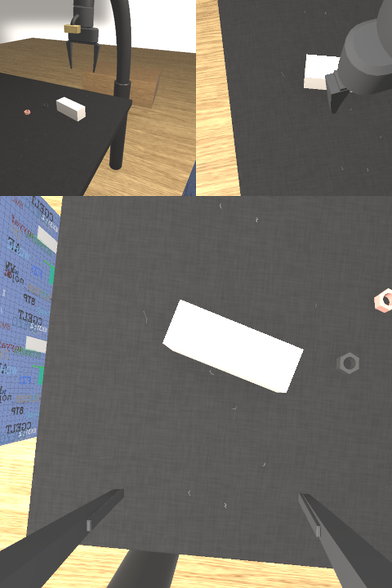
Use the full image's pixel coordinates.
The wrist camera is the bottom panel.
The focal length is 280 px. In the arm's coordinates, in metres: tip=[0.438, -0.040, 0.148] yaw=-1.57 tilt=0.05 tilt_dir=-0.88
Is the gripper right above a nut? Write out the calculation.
Nut: at (353, 363)
Where the gripper would land: (217, 442)
Offset right in the picture ≈ 0.139 m
Offset up in the picture ≈ 0.084 m
Picture right, in the arm's axes = (cos(yaw), sin(yaw)) = (cos(-1.57), sin(-1.57)) = (0.001, -1.000)
Picture up, in the arm's axes = (-sin(yaw), cos(yaw)) = (1.000, 0.001)
Move = offset right × picture right + offset up × picture up = 0.139 × (0.001, -1.000) + 0.084 × (1.000, 0.001) = (0.084, -0.139) m
New position = tip + move = (0.438, -0.040) + (0.084, -0.139) = (0.522, -0.179) m
Distance to move = √(0.084² + (-0.139)²) = 0.162 m
Lined up (within 0.02 m)? 0.162 ≥ 0.02, so no
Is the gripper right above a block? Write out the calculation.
Block: at (232, 347)
Where the gripper would land: (217, 442)
Offset right in the picture ≈ 0.012 m
Offset up in the picture ≈ 0.092 m
Picture right, in the arm's axes = (cos(yaw), sin(yaw)) = (cos(-1.57), sin(-1.57)) = (0.001, -1.000)
Picture up, in the arm's axes = (-sin(yaw), cos(yaw)) = (1.000, 0.001)
Move = offset right × picture right + offset up × picture up = 0.012 × (0.001, -1.000) + 0.092 × (1.000, 0.001) = (0.092, -0.012) m
New position = tip + move = (0.438, -0.040) + (0.092, -0.012) = (0.530, -0.052) m
Distance to move = √(0.092² + (-0.012)²) = 0.093 m
Lined up (within 0.02 m)? 0.093 ≥ 0.02, so no
